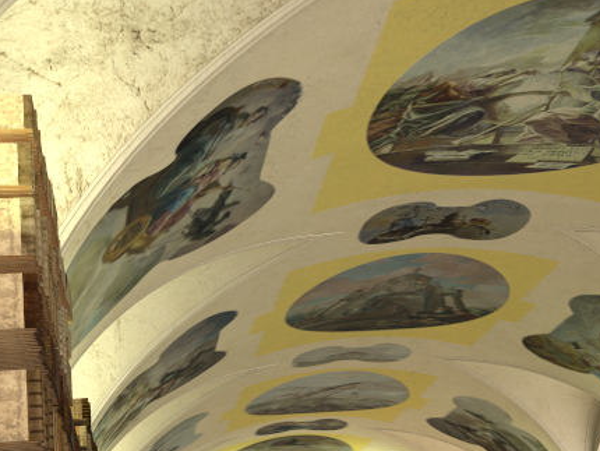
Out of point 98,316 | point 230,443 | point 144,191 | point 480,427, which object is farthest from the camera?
point 230,443

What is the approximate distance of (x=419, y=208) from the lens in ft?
55.4

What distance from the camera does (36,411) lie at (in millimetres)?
6118

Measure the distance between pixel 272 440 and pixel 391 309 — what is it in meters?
13.1

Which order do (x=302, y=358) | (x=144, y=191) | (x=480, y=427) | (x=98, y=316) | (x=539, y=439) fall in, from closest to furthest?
1. (x=144, y=191)
2. (x=98, y=316)
3. (x=302, y=358)
4. (x=539, y=439)
5. (x=480, y=427)

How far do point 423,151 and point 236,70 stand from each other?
468cm

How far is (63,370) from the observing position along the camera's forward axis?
8.79 metres

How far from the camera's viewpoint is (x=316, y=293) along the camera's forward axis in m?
20.0

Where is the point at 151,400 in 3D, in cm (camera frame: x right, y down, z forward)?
(-253, 298, 2124)

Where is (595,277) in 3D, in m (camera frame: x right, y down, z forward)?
(4.59, 0.79, 19.00)

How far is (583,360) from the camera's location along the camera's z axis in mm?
22313

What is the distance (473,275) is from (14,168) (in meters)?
14.1

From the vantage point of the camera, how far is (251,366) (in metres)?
23.9

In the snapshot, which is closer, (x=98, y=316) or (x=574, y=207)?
(x=98, y=316)

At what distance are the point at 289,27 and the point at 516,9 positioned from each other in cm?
250

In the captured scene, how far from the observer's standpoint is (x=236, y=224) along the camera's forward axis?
48.7 ft

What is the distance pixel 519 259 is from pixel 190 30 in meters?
10.1

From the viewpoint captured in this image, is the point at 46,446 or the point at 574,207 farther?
the point at 574,207

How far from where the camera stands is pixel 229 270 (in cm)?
1720

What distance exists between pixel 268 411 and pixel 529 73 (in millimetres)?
17669

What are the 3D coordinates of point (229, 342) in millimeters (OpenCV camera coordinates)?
(-1186, 1983, 20998)

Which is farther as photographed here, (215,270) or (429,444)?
(429,444)

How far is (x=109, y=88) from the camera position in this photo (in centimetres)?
1021
